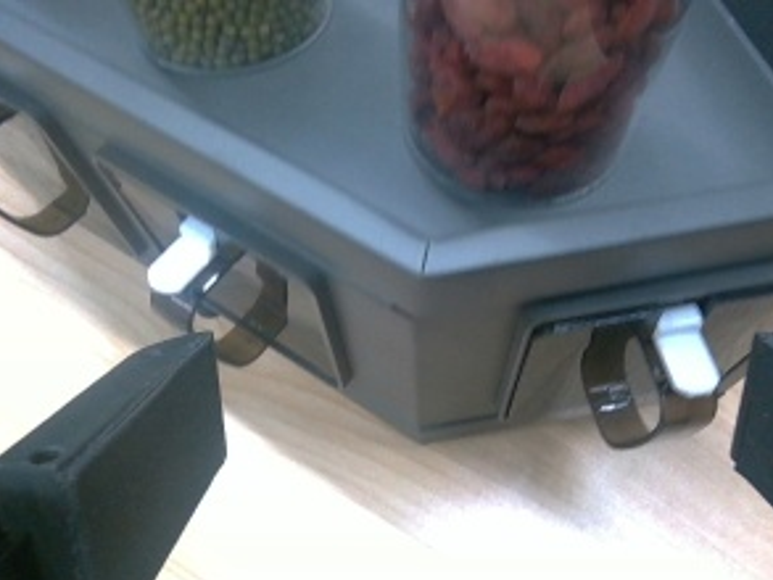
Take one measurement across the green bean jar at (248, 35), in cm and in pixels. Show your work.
Actual span: about 5.0 cm
Edges: (146, 35), (315, 35)
Apparent span = 315 - 146 = 169 px
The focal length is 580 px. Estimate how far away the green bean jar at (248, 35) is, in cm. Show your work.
Distance = focal length * actual span / apparent span = 580 * 5.0 / 169 = 17.2 cm
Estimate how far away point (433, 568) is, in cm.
21.7
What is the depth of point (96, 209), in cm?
23.3
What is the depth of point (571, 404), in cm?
22.1
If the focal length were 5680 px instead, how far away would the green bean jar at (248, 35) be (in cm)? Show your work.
Distance = focal length * actual span / apparent span = 5680 * 5.0 / 169 = 168.0 cm
